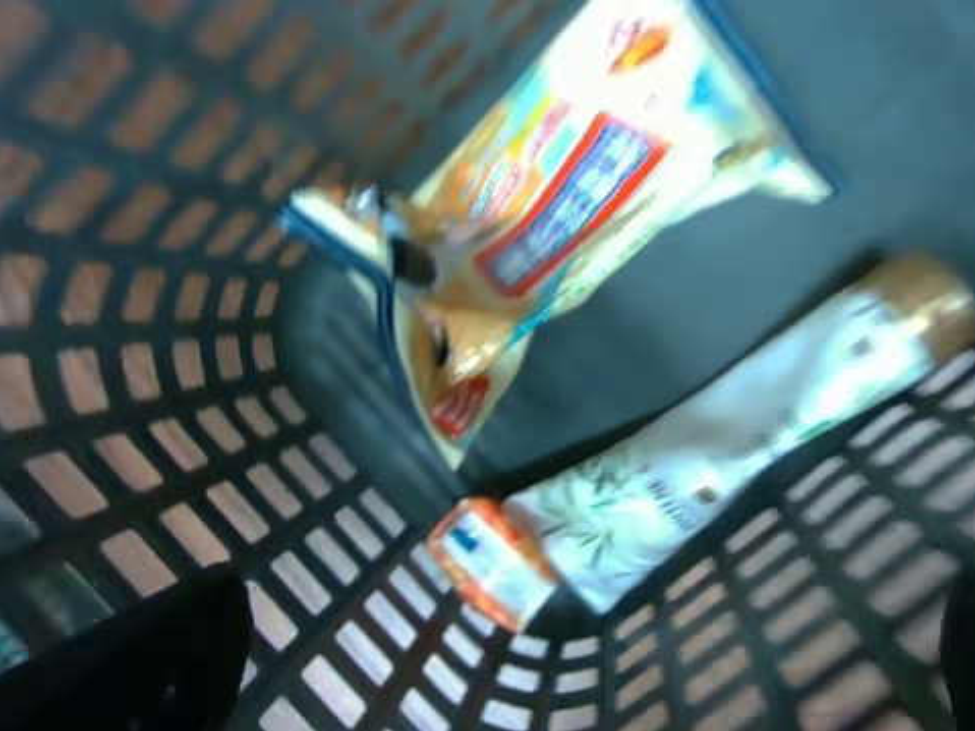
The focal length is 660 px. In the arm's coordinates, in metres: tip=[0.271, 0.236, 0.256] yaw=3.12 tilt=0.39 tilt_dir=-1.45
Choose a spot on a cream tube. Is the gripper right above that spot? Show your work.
Cream tube: at (611, 516)
Going straight down, the gripper lands at: (611, 404)
Gap right in the image ≈ 0.001 m
Gap up in the image ≈ -0.046 m
Image right, in the arm's axes = (cos(yaw), sin(yaw)) = (cos(3.12), sin(3.12)) = (-1.000, 0.022)
Image up, in the arm's axes = (-sin(yaw), cos(yaw)) = (-0.022, -1.000)
Move = gap right × image right + gap up × image up = 0.001 × (-1.000, 0.022) + (-0.046) × (-0.022, -1.000) = (0.000, 0.046) m
Target = tip + move = (0.271, 0.236) + (0.000, 0.046) = (0.271, 0.282) m
Distance to move = √(0.000² + 0.046²) = 0.046 m
Lined up (within 0.02 m)? 0.046 ≥ 0.02, so no
